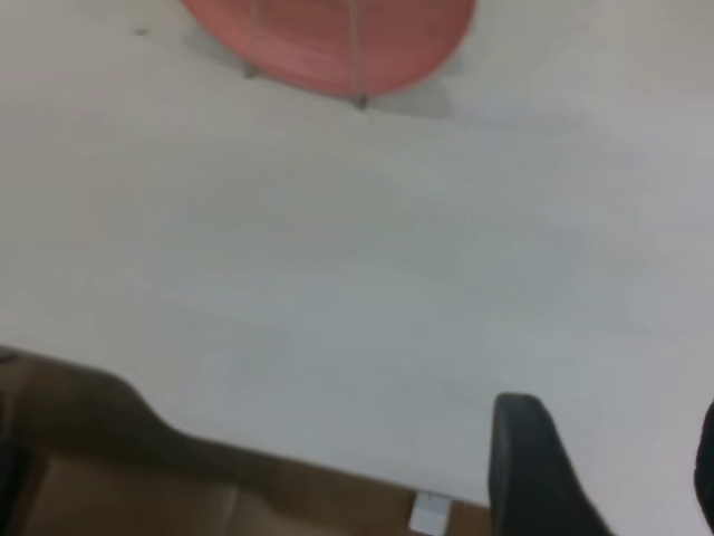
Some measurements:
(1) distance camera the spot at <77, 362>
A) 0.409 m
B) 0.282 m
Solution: A)
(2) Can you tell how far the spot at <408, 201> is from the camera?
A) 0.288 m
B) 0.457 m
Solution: B)
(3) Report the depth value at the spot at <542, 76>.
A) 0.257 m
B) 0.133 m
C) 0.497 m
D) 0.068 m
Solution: C)
